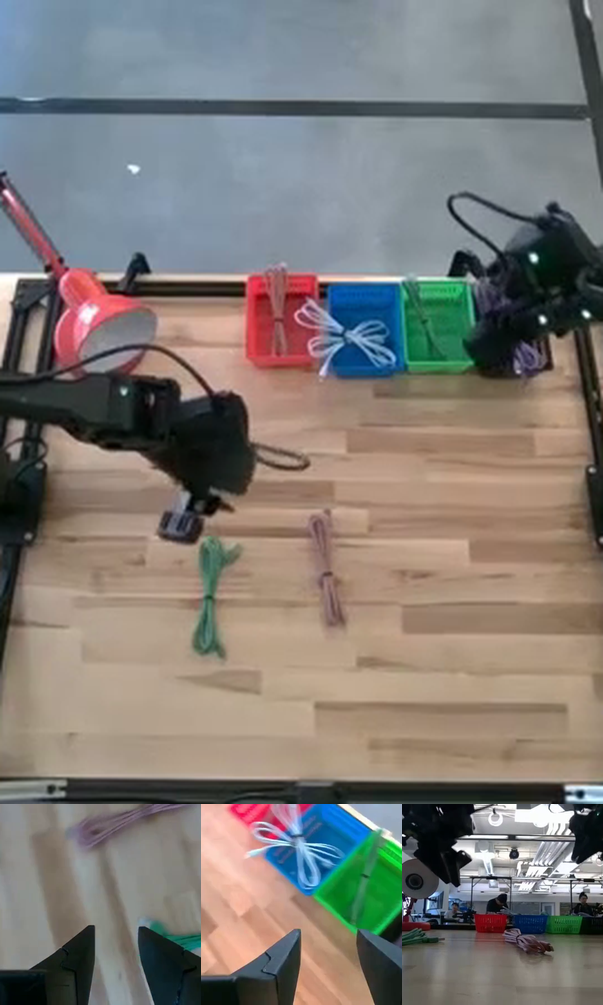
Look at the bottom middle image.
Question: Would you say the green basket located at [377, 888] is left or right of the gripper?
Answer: right

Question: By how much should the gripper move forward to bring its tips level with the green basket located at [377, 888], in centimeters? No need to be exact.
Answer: approx. 23 centimeters

